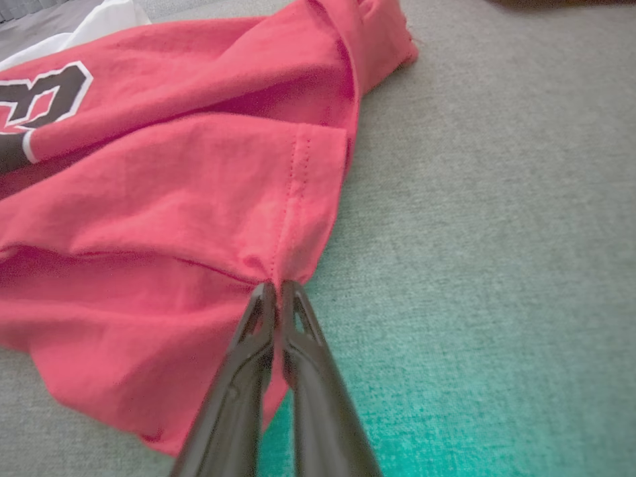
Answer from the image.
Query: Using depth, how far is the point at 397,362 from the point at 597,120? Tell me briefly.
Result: ~5.2 inches
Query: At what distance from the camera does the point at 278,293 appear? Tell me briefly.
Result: Approximately 3.8 inches.
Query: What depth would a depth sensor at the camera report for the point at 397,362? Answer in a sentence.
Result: The camera is 3.8 inches from the point at 397,362.
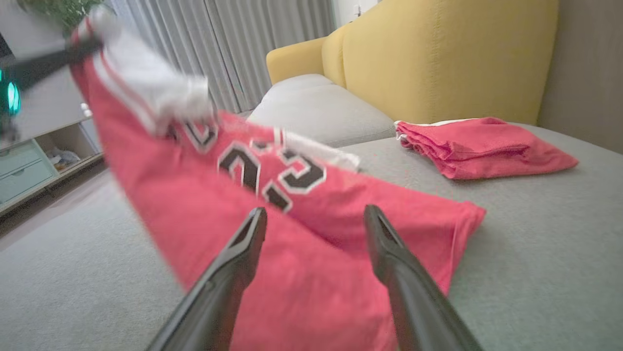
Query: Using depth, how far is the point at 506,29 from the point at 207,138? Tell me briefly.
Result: ~24.7 inches
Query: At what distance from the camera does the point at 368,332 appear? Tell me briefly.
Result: Approximately 6.1 inches.
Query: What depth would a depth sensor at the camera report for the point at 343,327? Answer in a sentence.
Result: The camera is 6.2 inches from the point at 343,327.
